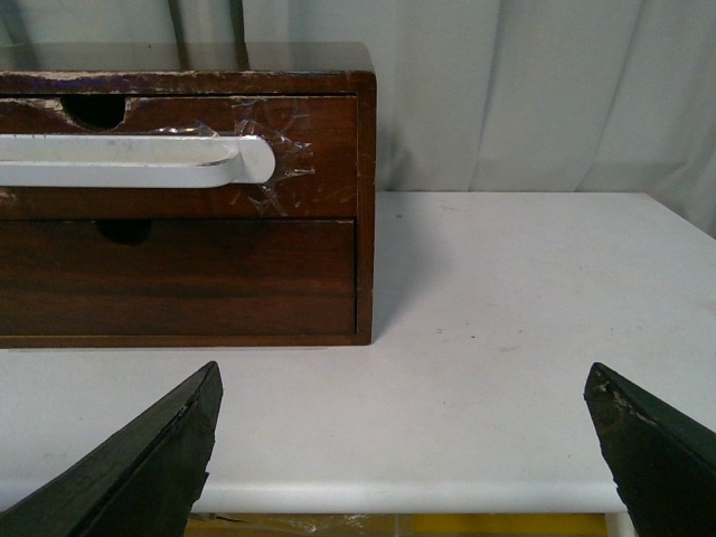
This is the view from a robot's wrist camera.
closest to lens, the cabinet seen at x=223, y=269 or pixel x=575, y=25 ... The cabinet seen at x=223, y=269
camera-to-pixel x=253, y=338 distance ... 37cm
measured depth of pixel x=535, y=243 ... 54cm
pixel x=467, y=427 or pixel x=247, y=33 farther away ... Pixel x=247, y=33
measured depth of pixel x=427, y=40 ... 54cm
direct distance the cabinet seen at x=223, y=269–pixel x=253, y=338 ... 7cm
